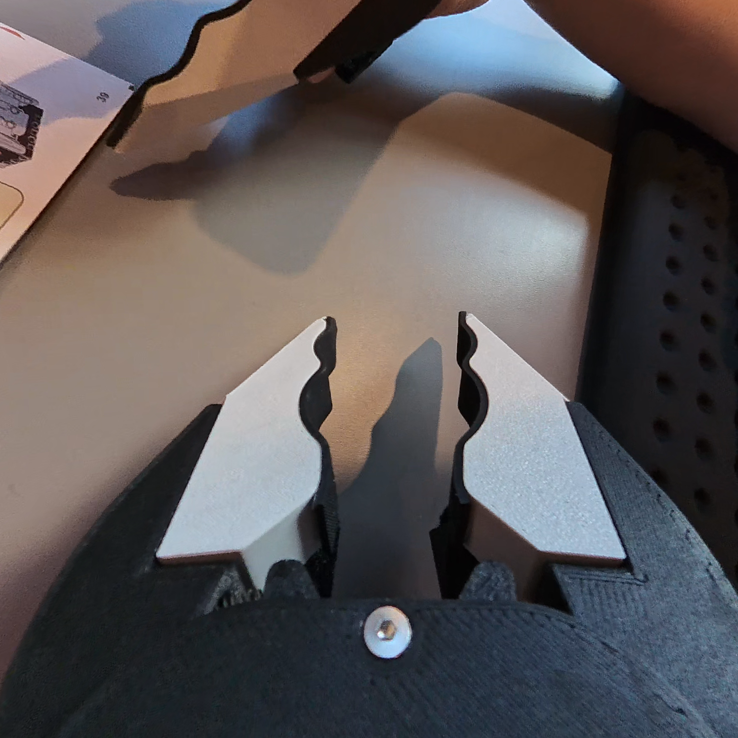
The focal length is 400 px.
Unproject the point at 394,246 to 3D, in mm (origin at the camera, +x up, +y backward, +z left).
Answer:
(55, -172, -12)

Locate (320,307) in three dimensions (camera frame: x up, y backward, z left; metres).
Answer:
(0.025, -0.158, 0.018)

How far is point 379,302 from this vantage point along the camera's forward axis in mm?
165

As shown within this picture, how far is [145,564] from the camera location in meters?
0.066

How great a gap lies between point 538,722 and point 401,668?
0.051 feet

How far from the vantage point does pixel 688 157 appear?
211 mm

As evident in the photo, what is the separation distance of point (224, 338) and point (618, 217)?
0.203m

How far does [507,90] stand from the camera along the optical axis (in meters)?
0.213

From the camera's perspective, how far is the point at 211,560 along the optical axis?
6.6 cm

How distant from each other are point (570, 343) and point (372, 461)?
0.112 m

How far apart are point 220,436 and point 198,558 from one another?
27mm

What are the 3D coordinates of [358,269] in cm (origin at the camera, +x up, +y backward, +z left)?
(4.2, -16.6, 0.3)

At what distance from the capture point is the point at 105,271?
14.2 centimetres

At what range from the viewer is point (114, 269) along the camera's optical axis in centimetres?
14.3

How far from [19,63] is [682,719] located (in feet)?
0.795

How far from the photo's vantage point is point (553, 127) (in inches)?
8.51

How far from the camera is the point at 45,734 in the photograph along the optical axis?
0.165ft
